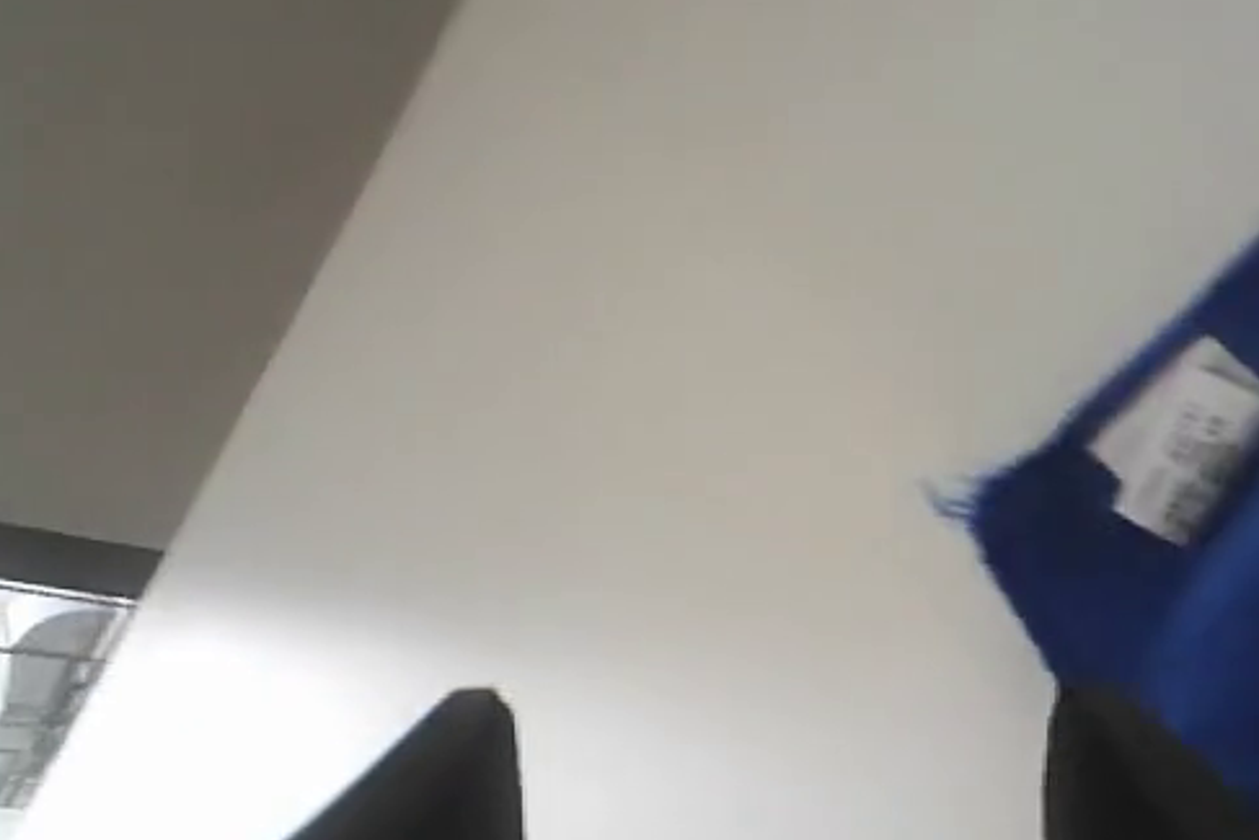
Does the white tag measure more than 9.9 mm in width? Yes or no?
yes

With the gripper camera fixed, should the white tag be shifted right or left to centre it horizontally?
left

